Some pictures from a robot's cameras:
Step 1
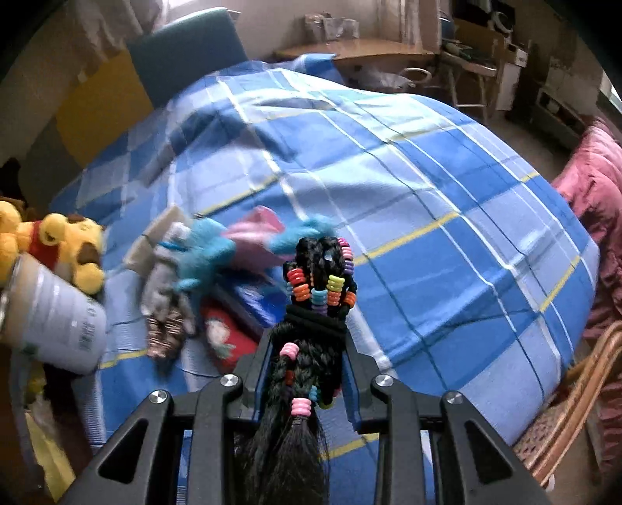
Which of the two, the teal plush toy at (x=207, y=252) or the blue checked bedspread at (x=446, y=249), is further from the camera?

blue checked bedspread

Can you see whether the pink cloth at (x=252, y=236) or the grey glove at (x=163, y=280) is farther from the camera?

grey glove

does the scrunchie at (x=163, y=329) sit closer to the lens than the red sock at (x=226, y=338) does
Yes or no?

No.

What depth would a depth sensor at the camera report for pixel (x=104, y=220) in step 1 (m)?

0.413

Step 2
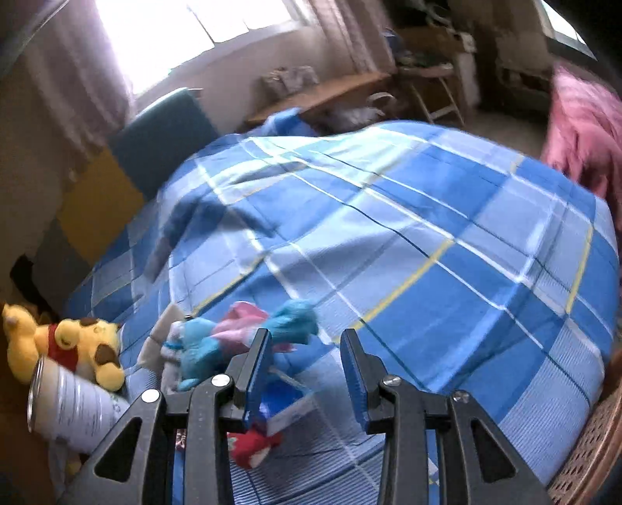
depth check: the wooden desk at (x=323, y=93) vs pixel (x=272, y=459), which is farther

wooden desk at (x=323, y=93)

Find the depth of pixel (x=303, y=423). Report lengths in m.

0.176

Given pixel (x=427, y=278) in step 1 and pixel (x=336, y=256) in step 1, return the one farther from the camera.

pixel (x=427, y=278) in step 1

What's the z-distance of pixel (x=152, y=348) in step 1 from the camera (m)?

0.207

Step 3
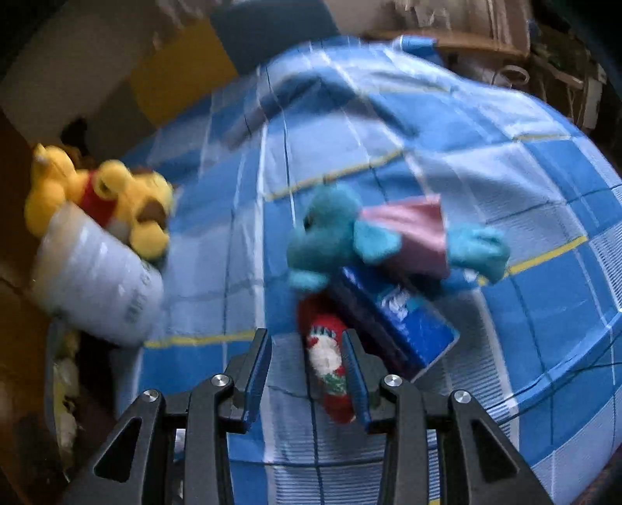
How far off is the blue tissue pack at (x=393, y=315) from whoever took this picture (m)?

0.114

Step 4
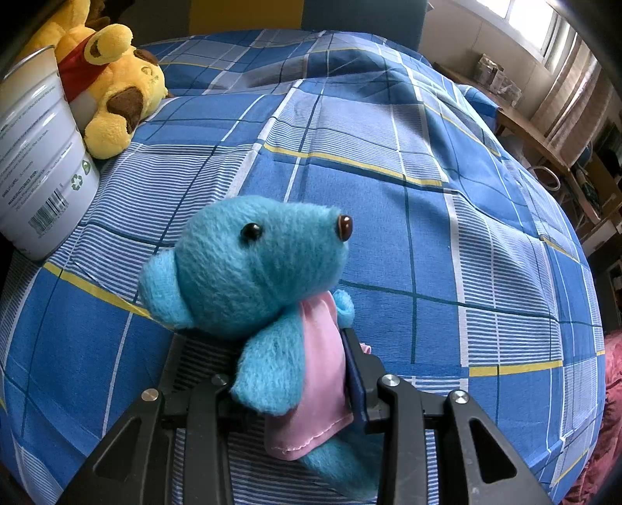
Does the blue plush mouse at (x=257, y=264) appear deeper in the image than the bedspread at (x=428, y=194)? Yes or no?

No.

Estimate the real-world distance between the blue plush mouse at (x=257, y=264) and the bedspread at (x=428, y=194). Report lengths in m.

0.170

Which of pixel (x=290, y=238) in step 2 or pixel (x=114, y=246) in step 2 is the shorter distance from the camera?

pixel (x=290, y=238) in step 2

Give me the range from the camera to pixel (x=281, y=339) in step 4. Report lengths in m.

0.078

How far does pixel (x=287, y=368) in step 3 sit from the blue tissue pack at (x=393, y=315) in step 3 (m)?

0.094

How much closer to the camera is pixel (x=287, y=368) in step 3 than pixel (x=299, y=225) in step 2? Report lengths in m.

0.165

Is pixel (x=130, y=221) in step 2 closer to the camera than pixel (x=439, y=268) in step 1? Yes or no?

No.

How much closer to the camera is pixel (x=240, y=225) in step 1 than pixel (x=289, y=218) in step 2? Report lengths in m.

0.166

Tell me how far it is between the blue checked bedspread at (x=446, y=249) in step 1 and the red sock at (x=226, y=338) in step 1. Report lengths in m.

0.227

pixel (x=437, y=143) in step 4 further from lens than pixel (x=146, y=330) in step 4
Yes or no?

Yes.

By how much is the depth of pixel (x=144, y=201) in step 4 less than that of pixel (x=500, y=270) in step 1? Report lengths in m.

0.041

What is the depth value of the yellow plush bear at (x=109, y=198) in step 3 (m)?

0.208

